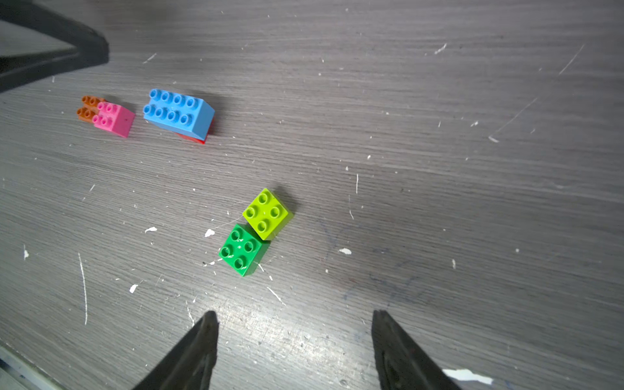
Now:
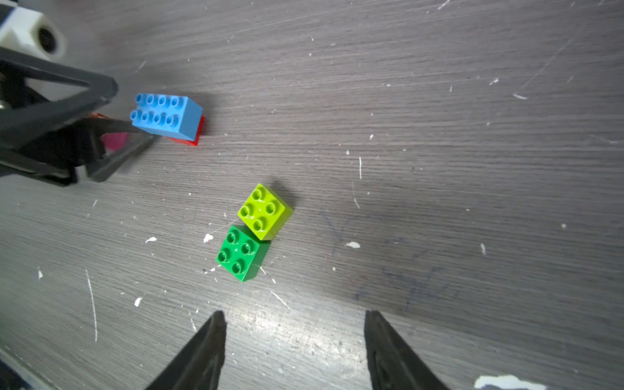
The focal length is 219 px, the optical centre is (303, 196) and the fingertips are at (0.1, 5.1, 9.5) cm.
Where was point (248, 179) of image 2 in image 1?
[253, 182]
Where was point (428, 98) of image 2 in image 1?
[420, 130]
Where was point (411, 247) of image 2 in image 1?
[395, 258]
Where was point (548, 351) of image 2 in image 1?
[496, 351]
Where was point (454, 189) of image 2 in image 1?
[435, 211]
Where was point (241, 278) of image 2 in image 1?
[242, 273]
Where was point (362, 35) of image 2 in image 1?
[367, 64]
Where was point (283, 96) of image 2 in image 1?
[292, 108]
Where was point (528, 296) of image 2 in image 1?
[485, 305]
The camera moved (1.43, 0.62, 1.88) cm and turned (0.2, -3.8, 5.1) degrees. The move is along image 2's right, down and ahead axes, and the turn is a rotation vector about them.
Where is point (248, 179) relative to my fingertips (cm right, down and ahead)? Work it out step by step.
In image 1: (253, 182)
Lens distortion: small
Corrected for the turn = (253, 182) rotated by (-0.2, 3.8, -5.1) degrees = (267, 187)
Parallax in x = 267 - 248 = 19 px
Pixels from centre = 267 - 303 = -36 px
Depth = (focal length × move right - pixels from centre × move ahead) / parallax = (219 × 1.43 - (-36) × 1.88) / 19 = (313.17 - (-67.68)) / 19 = 380.85 / 19 = 20.0 cm
Right of the camera ≈ -5.1 cm
Down from the camera ≈ -1.4 cm
Offset = (right, down, depth) - fingertips = (-5.1, -1.4, 20.0) - (0.1, 5.1, 9.5) = (-5.2, -6.5, 10.5) cm
Between the fingers? no
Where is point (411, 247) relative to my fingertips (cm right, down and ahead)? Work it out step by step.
In image 1: (395, 258)
Lens distortion: small
Corrected for the turn = (395, 258) rotated by (-0.2, 3.8, -5.1) degrees = (418, 251)
Parallax in x = 418 - 411 = 7 px, too small to triangulate
Depth by eye ≈ 15.2 cm
Right of the camera ≈ 7.6 cm
Down from the camera ≈ 3.3 cm
Offset = (right, down, depth) - fingertips = (7.6, 3.3, 15.2) - (0.1, 5.1, 9.5) = (7.5, -1.8, 5.7) cm
Between the fingers? no
